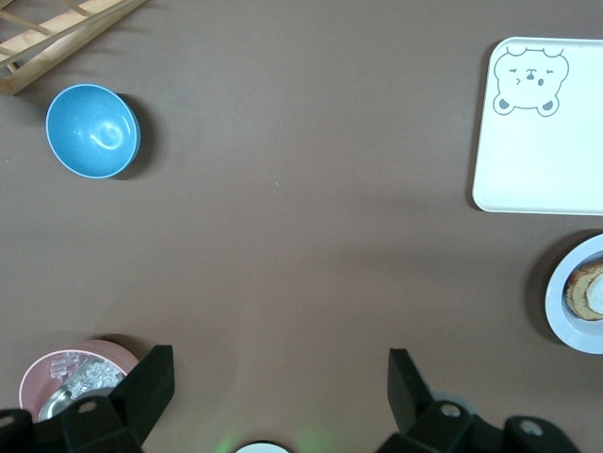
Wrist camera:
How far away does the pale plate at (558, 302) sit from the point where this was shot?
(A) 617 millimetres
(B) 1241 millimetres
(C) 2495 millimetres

A

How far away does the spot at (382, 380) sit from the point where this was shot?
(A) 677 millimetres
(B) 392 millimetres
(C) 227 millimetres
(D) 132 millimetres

A

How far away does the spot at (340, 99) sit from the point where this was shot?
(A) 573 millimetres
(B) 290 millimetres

A

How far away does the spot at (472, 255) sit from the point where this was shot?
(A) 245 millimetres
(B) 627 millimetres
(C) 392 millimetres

B

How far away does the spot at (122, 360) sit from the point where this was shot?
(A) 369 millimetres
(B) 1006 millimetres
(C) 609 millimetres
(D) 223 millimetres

C

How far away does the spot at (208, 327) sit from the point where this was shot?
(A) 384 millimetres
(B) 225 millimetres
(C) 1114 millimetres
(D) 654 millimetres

D

